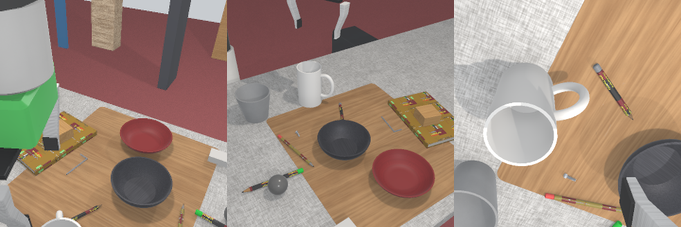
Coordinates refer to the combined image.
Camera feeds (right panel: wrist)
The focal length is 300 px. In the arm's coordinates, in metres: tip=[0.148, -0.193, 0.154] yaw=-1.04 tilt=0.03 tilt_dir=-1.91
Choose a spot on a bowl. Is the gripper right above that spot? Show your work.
Bowl: at (671, 174)
Where the gripper would land: (537, 76)
Error right in the picture ≈ 0.185 m
Error up in the picture ≈ -0.148 m
Picture right, in the arm's axes = (cos(yaw), sin(yaw)) = (cos(-1.04), sin(-1.04)) = (0.506, -0.862)
Picture up, in the arm's axes = (-sin(yaw), cos(yaw)) = (0.862, 0.506)
Move = error right × picture right + error up × picture up = 0.185 × (0.506, -0.862) + (-0.148) × (0.862, 0.506) = (-0.034, -0.234) m
Goal = tip + move = (0.148, -0.193) + (-0.034, -0.234) = (0.114, -0.427) m
Length of the move = √((-0.034)² + (-0.234)²) = 0.236 m
Lined up (within 0.02 m)? 0.236 ≥ 0.02, so no
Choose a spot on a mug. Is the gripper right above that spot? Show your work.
Mug: at (524, 124)
Where the gripper would land: (537, 76)
Error right in the picture ≈ -0.016 m
Error up in the picture ≈ -0.049 m
Picture right, in the arm's axes = (cos(yaw), sin(yaw)) = (cos(-1.04), sin(-1.04)) = (0.506, -0.862)
Picture up, in the arm's axes = (-sin(yaw), cos(yaw)) = (0.862, 0.506)
Move = error right × picture right + error up × picture up = -0.016 × (0.506, -0.862) + (-0.049) × (0.862, 0.506) = (-0.050, -0.011) m
Goal = tip + move = (0.148, -0.193) + (-0.050, -0.011) = (0.098, -0.204) m
Length of the move = √((-0.050)² + (-0.011)²) = 0.051 m
Lined up (within 0.02 m)? 0.051 ≥ 0.02, so no
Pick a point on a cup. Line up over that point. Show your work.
Cup: at (468, 208)
Where the gripper would land: (537, 76)
Error right in the picture ≈ -0.101 m
Error up in the picture ≈ -0.183 m
Picture right, in the arm's axes = (cos(yaw), sin(yaw)) = (cos(-1.04), sin(-1.04)) = (0.506, -0.862)
Picture up, in the arm's axes = (-sin(yaw), cos(yaw)) = (0.862, 0.506)
Move = error right × picture right + error up × picture up = -0.101 × (0.506, -0.862) + (-0.183) × (0.862, 0.506) = (-0.209, -0.006) m
Goal = tip + move = (0.148, -0.193) + (-0.209, -0.006) = (-0.061, -0.199) m
Length of the move = √((-0.209)² + (-0.006)²) = 0.209 m
Lined up before the move (within 0.02 m)? 0.209 ≥ 0.02, so no
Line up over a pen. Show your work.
Pen: at (583, 203)
Where the gripper would land: (537, 76)
Error right in the picture ≈ 0.062 m
Error up in the picture ≈ -0.197 m
Picture right, in the arm's axes = (cos(yaw), sin(yaw)) = (cos(-1.04), sin(-1.04)) = (0.506, -0.862)
Picture up, in the arm's axes = (-sin(yaw), cos(yaw)) = (0.862, 0.506)
Move = error right × picture right + error up × picture up = 0.062 × (0.506, -0.862) + (-0.197) × (0.862, 0.506) = (-0.138, -0.153) m
Goal = tip + move = (0.148, -0.193) + (-0.138, -0.153) = (0.010, -0.346) m
Length of the move = √((-0.138)² + (-0.153)²) = 0.206 m
Lined up before the move (within 0.02 m)? 0.206 ≥ 0.02, so no
